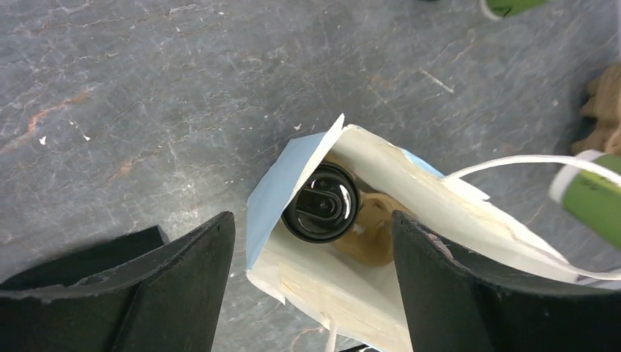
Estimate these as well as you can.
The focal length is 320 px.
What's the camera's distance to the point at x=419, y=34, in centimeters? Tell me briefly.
Relative to the camera, the point at x=419, y=34 sits at a depth of 47.6 cm.

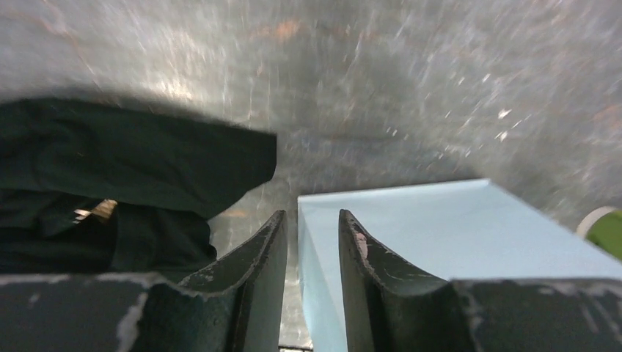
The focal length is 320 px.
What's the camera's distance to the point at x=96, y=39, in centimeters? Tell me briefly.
Relative to the camera, the point at x=96, y=39 sits at a depth of 22.5 cm.

